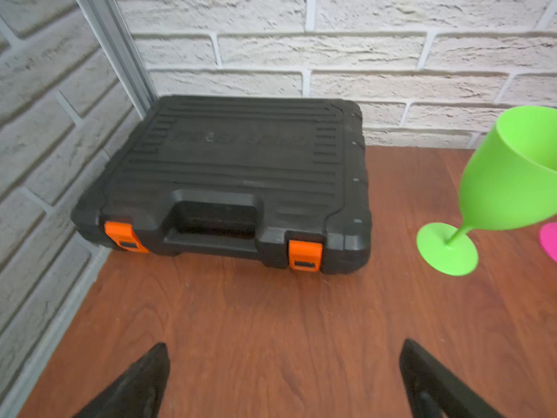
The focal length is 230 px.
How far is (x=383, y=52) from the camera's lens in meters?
0.349

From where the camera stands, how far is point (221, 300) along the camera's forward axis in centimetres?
29.3

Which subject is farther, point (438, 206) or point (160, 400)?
point (438, 206)

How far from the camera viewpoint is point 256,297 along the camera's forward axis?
0.955ft

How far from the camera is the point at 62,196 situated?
312mm

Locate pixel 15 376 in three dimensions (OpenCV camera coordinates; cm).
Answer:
(-29.9, 17.9, 27.6)

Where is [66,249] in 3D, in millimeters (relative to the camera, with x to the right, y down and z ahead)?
(-281, 50, 322)

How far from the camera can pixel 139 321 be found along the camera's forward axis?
292 millimetres

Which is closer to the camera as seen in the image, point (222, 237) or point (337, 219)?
point (337, 219)

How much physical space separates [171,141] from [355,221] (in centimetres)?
28.5

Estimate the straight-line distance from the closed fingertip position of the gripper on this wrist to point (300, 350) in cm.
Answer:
18.5

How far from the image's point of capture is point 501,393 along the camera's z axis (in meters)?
0.212

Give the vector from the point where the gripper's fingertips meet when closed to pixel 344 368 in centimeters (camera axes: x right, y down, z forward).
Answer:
(6.5, 10.4, 14.4)

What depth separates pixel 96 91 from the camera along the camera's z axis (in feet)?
1.133

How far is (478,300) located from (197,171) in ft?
1.231

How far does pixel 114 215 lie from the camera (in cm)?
28.7

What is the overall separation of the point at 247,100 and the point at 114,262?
0.311 m

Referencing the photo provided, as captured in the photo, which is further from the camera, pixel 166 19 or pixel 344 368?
pixel 166 19

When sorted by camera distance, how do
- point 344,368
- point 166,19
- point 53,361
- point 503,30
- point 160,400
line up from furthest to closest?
point 166,19, point 503,30, point 53,361, point 344,368, point 160,400

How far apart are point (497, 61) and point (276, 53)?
1.085ft

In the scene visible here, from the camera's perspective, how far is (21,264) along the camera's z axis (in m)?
0.280

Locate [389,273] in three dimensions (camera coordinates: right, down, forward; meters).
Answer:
(0.141, 0.077, 0.291)

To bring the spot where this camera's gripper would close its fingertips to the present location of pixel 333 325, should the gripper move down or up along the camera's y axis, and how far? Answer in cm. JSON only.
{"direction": "down", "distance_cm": 7.3}

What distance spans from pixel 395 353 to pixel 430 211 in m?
0.200

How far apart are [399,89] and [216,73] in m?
0.314

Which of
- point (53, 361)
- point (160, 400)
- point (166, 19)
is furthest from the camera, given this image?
point (166, 19)

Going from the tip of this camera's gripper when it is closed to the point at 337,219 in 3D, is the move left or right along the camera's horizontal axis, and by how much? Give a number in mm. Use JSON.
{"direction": "right", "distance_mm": 59}
